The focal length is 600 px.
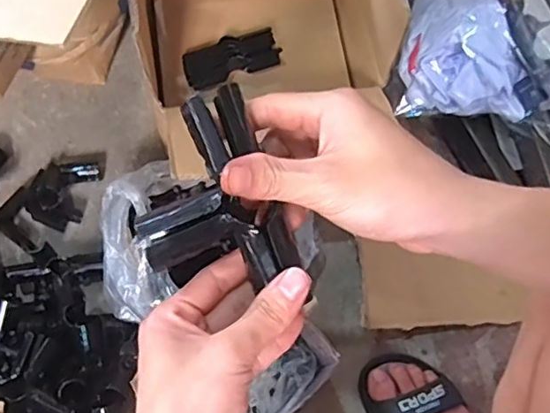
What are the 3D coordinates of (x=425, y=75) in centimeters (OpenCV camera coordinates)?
(19.3, -17.0, 82.2)

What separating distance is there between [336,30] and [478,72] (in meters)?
0.211

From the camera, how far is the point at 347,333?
796mm

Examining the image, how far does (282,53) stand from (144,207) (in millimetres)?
319

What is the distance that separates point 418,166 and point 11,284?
2.037 ft

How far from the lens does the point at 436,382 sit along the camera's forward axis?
2.454ft

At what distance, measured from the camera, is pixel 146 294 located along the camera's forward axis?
0.681 metres

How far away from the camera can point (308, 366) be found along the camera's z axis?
0.708 m

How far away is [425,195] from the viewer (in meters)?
0.313

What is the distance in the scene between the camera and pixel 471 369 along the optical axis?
0.797 metres

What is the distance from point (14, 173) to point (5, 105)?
0.352ft

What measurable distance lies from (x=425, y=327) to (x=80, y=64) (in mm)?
578

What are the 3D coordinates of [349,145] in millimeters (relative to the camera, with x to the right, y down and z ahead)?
(38, -31, 322)

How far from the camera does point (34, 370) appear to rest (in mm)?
648

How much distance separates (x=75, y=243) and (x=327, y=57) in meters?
0.437

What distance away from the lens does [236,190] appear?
1.005 ft

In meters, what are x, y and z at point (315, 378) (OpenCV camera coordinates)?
(0.045, 0.200, 0.695)

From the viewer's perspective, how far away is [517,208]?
316mm
